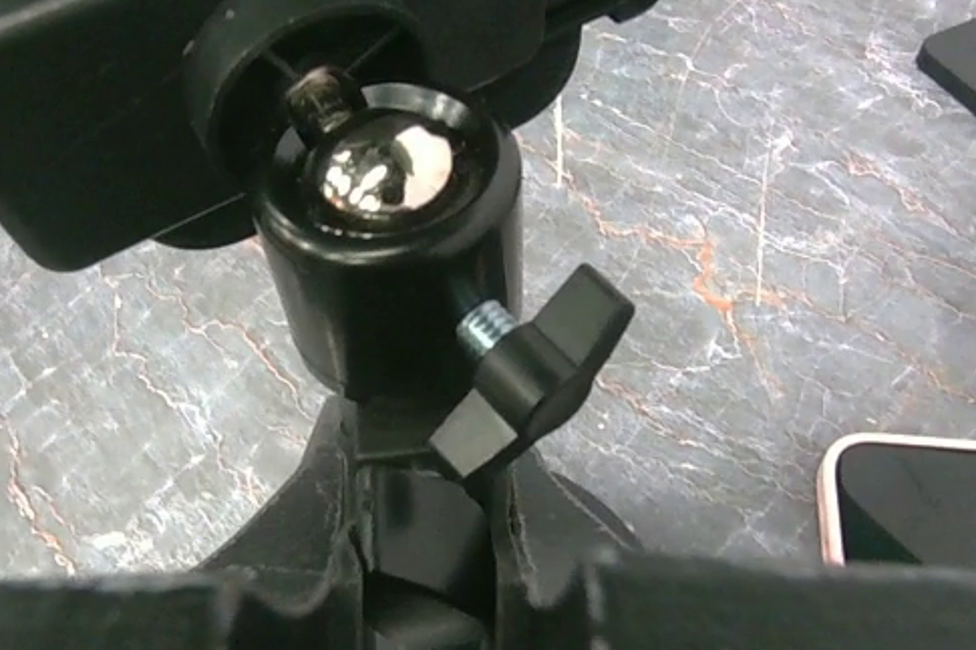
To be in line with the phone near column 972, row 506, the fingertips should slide 14.5 centimetres to the right.
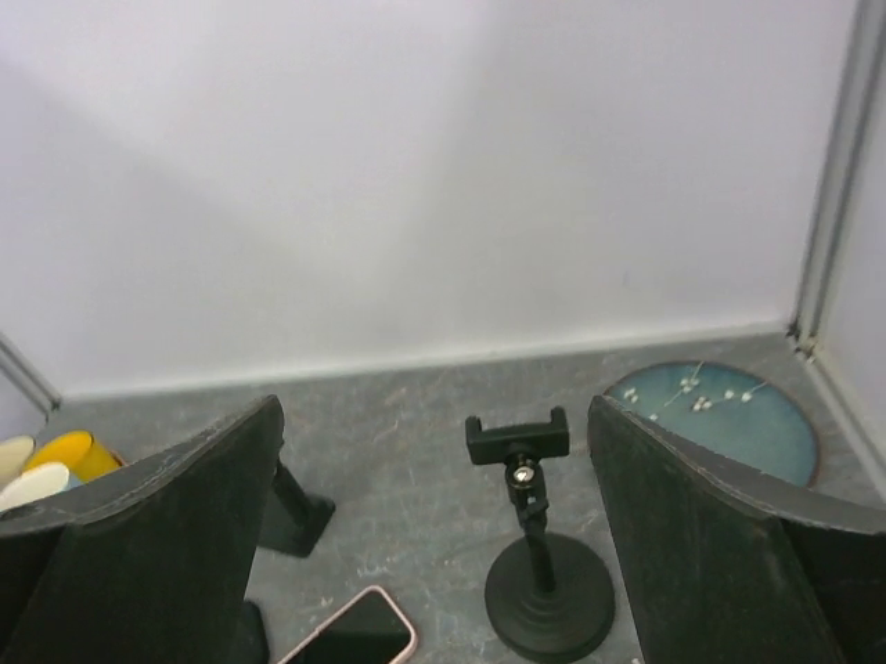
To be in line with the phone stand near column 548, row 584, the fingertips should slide 9.4 centimetres to the right.
